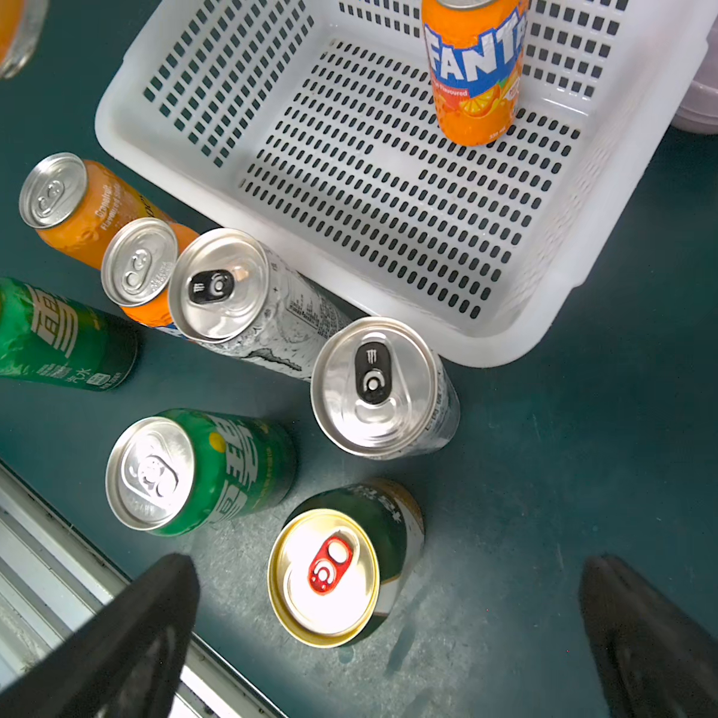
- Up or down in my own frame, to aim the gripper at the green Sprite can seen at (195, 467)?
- Move the gripper down.
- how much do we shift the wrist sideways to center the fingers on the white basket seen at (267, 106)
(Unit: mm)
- I'd say 108 millimetres to the left.
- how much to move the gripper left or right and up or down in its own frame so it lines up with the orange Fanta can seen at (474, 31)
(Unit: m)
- The gripper should go 0.053 metres to the right and 0.140 metres up.
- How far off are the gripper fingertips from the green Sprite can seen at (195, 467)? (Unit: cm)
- The gap is 15.0 centimetres.
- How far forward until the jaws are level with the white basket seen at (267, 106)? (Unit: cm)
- The white basket seen at (267, 106): 36.7 centimetres.
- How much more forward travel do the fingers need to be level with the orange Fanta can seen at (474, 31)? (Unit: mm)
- Approximately 229 millimetres.
